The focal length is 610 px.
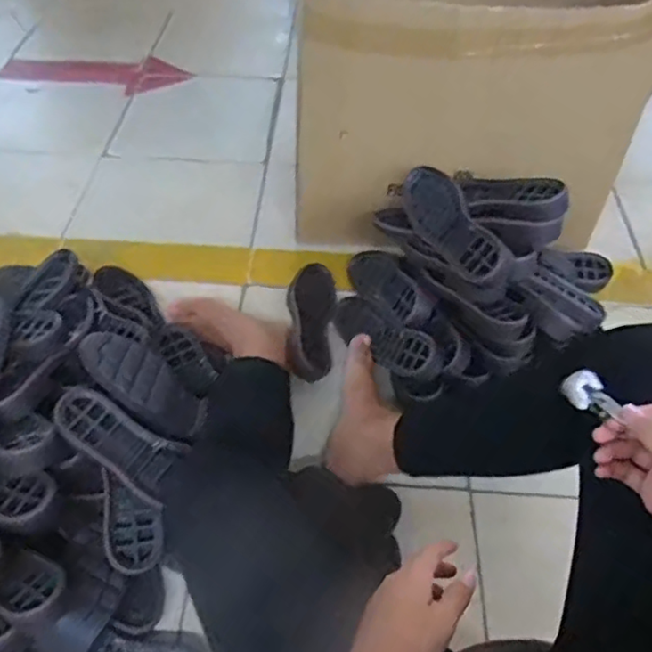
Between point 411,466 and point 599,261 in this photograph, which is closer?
point 411,466

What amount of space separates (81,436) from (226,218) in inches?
37.20

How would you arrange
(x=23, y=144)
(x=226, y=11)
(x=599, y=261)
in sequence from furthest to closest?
1. (x=226, y=11)
2. (x=23, y=144)
3. (x=599, y=261)

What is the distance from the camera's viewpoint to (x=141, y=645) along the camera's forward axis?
77.0 cm

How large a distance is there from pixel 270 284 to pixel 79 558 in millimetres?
592

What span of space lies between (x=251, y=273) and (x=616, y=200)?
0.839 m

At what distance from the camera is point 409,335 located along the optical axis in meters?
1.008

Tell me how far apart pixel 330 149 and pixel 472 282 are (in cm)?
37.4

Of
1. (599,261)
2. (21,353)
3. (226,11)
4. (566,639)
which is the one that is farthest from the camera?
(226,11)

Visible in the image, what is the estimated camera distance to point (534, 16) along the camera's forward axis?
86.2cm

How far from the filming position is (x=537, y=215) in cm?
93.5

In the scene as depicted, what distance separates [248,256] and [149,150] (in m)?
0.499

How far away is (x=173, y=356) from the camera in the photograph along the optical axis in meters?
0.986

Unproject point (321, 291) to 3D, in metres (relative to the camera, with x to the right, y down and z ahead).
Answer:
(-0.010, -0.065, 1.157)

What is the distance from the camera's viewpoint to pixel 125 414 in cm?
82.9

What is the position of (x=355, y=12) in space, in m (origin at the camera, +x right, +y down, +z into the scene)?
(0.044, -0.463, 0.902)

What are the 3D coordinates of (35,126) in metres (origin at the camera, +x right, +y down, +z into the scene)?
(-0.755, -0.517, 1.571)

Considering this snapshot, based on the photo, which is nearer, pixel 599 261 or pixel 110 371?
pixel 110 371

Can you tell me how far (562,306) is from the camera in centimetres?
102.7

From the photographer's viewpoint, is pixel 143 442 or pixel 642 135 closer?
pixel 143 442

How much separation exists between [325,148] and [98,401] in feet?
1.928

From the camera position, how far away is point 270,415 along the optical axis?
0.905 m

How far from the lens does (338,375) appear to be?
3.505 feet
